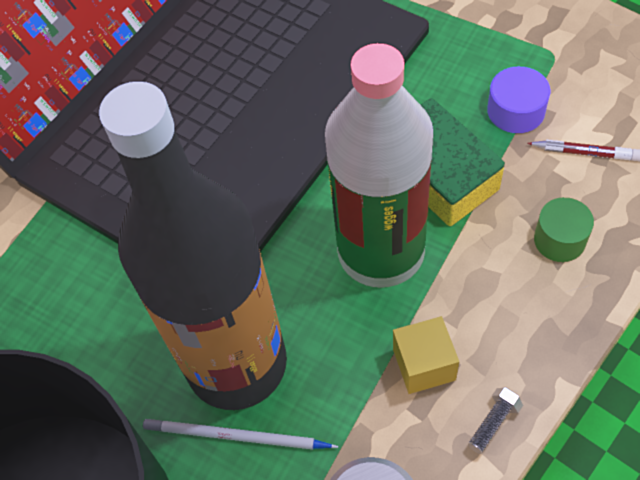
Comparing the bolt at (495, 418) and the pen at (588, 149), the smaller distance from the camera belongs to the bolt.
The depth of pixel (513, 360) is 25 inches.
Between pixel (329, 43) and pixel (601, 361), the one more in the foreground is pixel (601, 361).
